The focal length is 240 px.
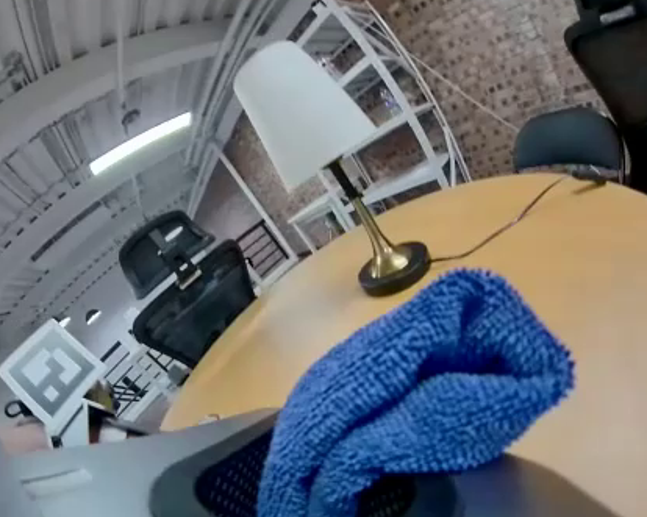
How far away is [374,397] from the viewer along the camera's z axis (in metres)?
0.060

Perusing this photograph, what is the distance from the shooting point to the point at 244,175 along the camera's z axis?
12.176ft

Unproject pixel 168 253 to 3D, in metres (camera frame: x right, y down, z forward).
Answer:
(-0.477, -0.026, 0.650)

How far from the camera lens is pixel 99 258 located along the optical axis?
3.462 meters

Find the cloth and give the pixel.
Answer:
[438,370]

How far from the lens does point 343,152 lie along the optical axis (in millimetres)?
274

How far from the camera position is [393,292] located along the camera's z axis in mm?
350

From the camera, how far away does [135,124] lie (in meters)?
2.193

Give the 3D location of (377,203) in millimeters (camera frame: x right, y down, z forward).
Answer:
(580, -596, 2537)

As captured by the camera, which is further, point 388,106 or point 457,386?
point 388,106

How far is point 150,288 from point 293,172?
62.1 cm

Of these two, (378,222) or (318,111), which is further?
(378,222)

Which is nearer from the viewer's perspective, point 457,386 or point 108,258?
point 457,386

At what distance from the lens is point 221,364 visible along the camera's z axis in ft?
1.611

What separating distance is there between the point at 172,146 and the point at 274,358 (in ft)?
12.368

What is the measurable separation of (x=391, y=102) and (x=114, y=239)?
508.3cm

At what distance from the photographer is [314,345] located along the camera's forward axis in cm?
35.4

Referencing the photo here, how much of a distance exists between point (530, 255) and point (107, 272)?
5573 mm
